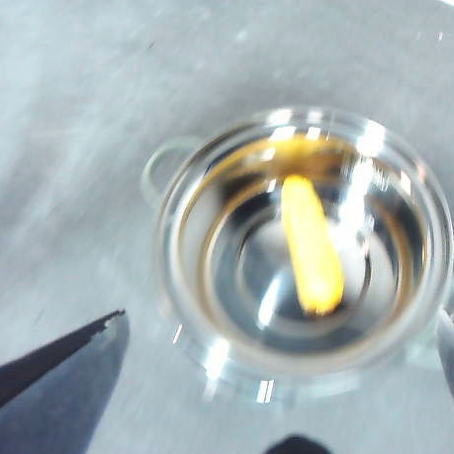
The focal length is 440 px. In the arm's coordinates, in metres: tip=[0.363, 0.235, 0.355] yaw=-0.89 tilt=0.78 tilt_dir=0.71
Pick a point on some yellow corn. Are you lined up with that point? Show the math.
Yellow corn: pixel (311, 242)
Where the gripper would land if lowered straight down: (296, 384)
Error right in the picture ~ 0.011 m
Error up in the picture ~ 0.120 m
Picture right, in the arm's axes = (cos(yaw), sin(yaw)) = (cos(-0.89), sin(-0.89)) = (0.629, -0.777)
Picture up, in the arm's axes = (-sin(yaw), cos(yaw)) = (0.777, 0.629)
Move = error right * picture right + error up * picture up = 0.011 * (0.629, -0.777) + 0.120 * (0.777, 0.629) = (0.100, 0.067) m
Goal = tip + move = (0.363, 0.235) + (0.100, 0.067) = (0.463, 0.302) m
Distance to move = sqrt(0.100**2 + 0.067**2) = 0.120 m
Lined up (within 0.02 m)? 0.120 >= 0.02, so no
